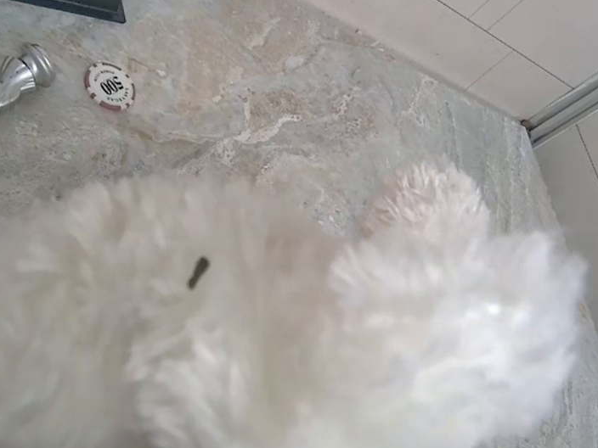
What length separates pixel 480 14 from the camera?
2.399 feet

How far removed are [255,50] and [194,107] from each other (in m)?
0.116

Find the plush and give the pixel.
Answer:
[140, 432]

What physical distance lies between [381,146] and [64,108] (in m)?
0.345

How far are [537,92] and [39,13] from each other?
0.724 meters

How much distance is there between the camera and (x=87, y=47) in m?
0.430

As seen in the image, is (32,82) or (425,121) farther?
(425,121)

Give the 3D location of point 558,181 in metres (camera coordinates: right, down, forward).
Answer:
(0.392, -0.063, 0.891)

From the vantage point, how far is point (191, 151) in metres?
0.454

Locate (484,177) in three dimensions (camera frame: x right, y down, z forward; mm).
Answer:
(232, -56, 736)

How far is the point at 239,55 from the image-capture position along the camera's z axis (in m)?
0.538

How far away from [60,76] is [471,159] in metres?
0.515

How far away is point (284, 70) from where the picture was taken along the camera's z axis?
0.572 meters

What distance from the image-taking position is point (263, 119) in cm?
52.4

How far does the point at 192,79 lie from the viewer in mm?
487

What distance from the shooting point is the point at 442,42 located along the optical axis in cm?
76.7

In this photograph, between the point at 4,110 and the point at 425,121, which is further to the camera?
the point at 425,121
